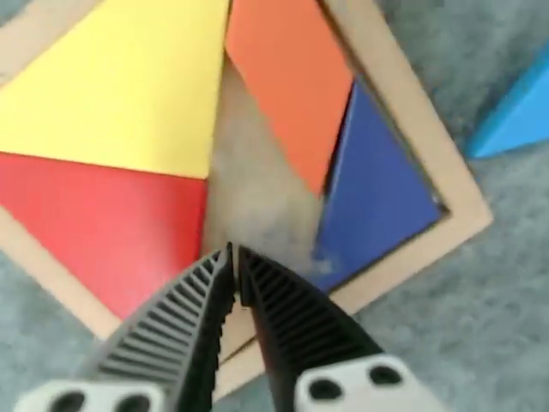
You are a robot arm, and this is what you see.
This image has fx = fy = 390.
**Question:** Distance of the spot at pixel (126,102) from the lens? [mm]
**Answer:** 105

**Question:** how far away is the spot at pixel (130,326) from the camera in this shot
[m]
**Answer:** 0.090

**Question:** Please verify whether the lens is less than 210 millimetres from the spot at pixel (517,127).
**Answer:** yes

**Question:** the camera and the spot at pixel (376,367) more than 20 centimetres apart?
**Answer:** no

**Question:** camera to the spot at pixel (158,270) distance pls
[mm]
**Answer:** 118

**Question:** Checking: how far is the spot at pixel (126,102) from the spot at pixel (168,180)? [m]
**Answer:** 0.024

